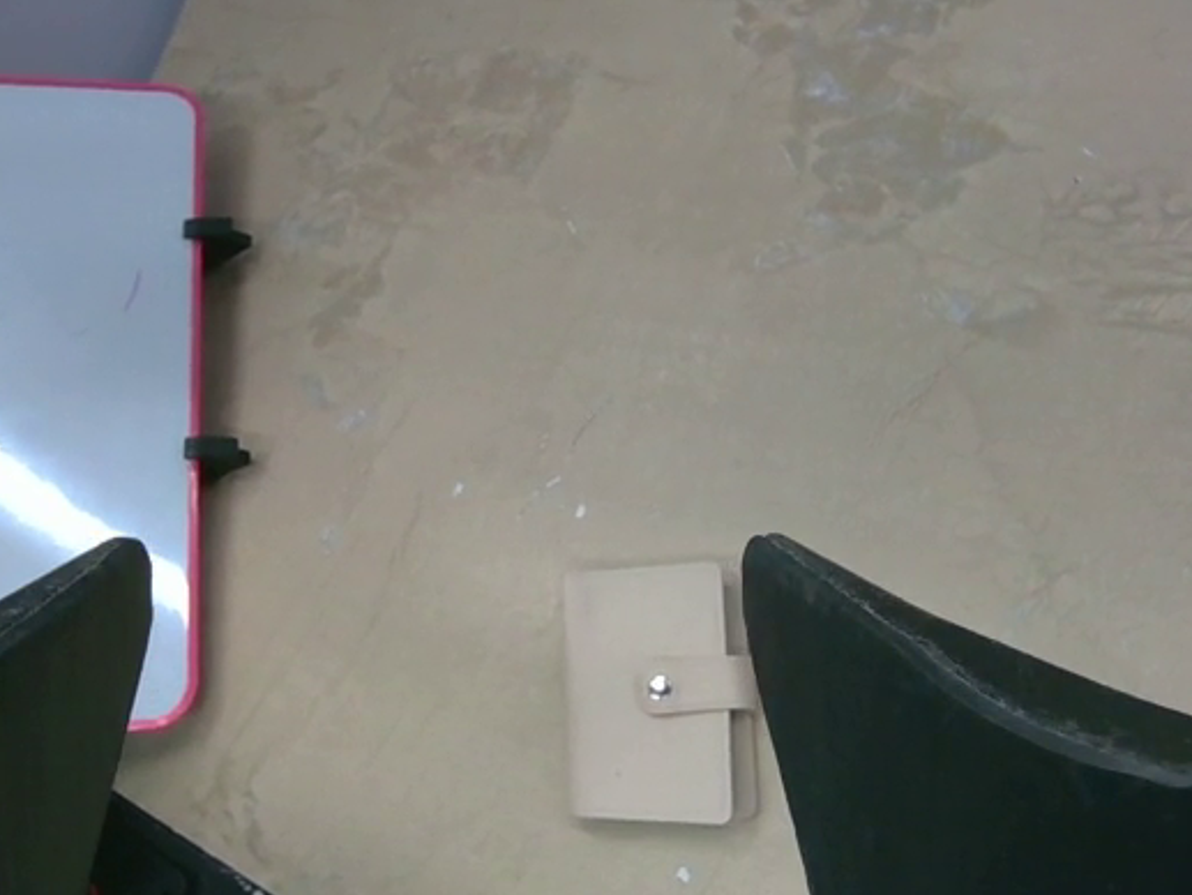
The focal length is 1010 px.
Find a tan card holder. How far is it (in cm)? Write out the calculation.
Pixel: (655, 663)
Edges: (658, 567), (666, 820)
Size in the image = sqrt((666 - 658)^2 + (820 - 567)^2) = 253 px
Real size: about 10.3 cm
Distance = focal length * real size / size in the image = 1010 * 10.3 / 253 = 41.1 cm
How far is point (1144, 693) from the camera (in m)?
0.344
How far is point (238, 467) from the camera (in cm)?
59.8
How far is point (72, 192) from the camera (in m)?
0.631
